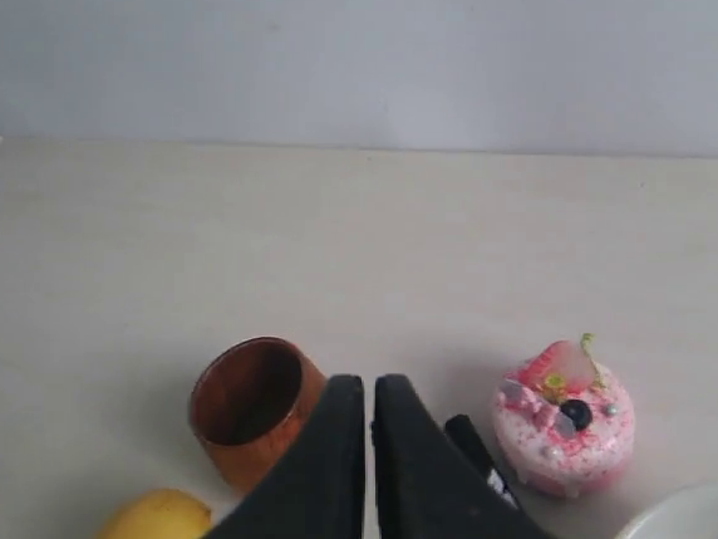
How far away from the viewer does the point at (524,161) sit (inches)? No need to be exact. Close to 21 inches.
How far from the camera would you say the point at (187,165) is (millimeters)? Roughly 673 millimeters.
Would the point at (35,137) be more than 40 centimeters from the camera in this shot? Yes.
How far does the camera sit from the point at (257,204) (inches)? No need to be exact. The camera is 23 inches from the point at (257,204).
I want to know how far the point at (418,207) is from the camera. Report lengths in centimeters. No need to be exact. I'd say 53 centimeters.
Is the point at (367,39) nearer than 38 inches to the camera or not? Yes.
